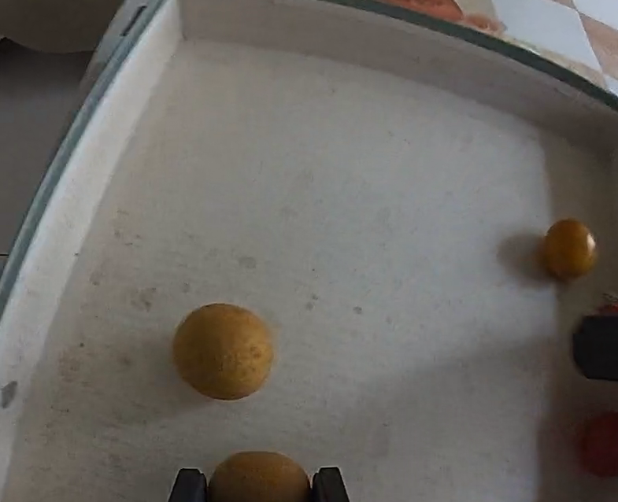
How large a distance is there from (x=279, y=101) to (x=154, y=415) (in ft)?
0.411

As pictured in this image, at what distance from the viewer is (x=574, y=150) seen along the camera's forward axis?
0.648 feet

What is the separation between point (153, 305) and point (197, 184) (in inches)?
1.83

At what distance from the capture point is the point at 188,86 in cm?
18.8

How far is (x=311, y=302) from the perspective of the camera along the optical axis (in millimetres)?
150

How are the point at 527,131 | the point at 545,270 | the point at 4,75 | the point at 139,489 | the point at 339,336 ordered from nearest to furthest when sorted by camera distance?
the point at 139,489 < the point at 339,336 < the point at 545,270 < the point at 527,131 < the point at 4,75

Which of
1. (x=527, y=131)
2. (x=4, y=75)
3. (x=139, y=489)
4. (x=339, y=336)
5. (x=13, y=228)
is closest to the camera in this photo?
(x=139, y=489)

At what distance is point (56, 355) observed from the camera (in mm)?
136

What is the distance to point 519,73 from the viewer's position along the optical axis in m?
0.183

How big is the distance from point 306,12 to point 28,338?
15.9 centimetres

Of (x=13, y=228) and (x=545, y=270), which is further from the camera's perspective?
(x=13, y=228)

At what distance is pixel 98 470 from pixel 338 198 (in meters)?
0.118

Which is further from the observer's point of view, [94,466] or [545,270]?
[545,270]

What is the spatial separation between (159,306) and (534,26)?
25.2 cm

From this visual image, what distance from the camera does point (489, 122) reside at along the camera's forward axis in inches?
7.70

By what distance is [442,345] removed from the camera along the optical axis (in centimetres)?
14.9

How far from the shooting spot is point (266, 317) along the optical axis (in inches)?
5.77

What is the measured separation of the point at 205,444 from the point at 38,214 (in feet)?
0.272

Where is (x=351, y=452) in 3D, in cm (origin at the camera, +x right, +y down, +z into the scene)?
(1.3, 5.7, 13.1)

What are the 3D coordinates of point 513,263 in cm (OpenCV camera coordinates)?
(7.4, 0.2, 16.6)

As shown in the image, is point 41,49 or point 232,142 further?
point 41,49

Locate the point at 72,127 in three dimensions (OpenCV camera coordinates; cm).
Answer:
(-7.2, -4.2, 13.7)

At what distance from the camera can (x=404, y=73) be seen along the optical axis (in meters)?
0.200
